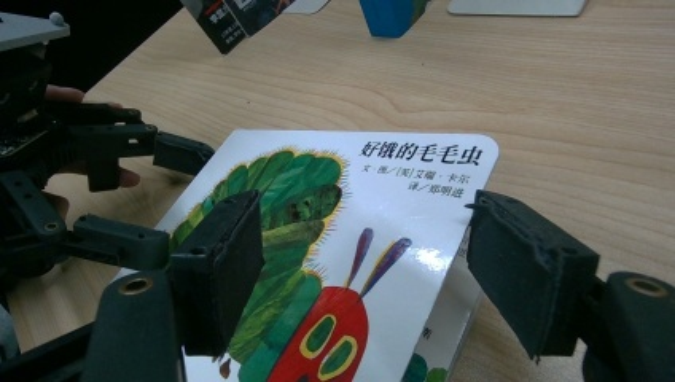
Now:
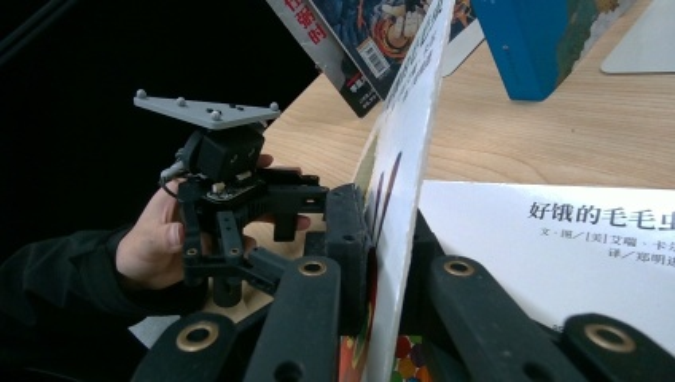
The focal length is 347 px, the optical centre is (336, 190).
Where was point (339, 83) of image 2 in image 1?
[196, 10]
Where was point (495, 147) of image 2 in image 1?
[355, 80]
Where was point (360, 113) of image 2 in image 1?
[223, 49]
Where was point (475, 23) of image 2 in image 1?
out of view
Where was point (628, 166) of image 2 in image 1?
[463, 94]
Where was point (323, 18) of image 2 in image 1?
out of view
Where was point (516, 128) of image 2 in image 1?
[375, 62]
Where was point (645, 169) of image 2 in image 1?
[475, 96]
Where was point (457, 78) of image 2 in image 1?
[324, 16]
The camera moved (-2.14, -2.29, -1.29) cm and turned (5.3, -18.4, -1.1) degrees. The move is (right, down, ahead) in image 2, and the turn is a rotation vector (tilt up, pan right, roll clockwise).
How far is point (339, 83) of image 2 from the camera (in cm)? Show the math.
Same point in image 1: (196, 10)
Lens distortion: small
Corrected for the turn = (196, 10) rotated by (-5.3, 18.4, 1.1) degrees = (320, 58)
Disparity in y = 58 - 83 = -25 px
Pixels from centre = 58 - 190 = -132 px
Depth = (focal length * move down - pixels from centre * move ahead) / disparity = (347 * (-2.29) - (-132) * (-1.29)) / (-25) = (-794.63 - 170.28) / (-25) = -964.91 / (-25) = 38.6 cm
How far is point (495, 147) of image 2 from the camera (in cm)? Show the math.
Same point in image 1: (355, 80)
Lens distortion: small
Corrected for the turn = (355, 80) rotated by (-5.3, 18.4, 1.1) degrees = (473, 110)
Disparity in y = 110 - 147 = -37 px
Pixels from centre = 110 - 190 = -80 px
Depth = (focal length * move down - pixels from centre * move ahead) / disparity = (347 * (-2.29) - (-80) * (-1.29)) / (-37) = (-794.63 - 103.2) / (-37) = -897.83 / (-37) = 24.3 cm
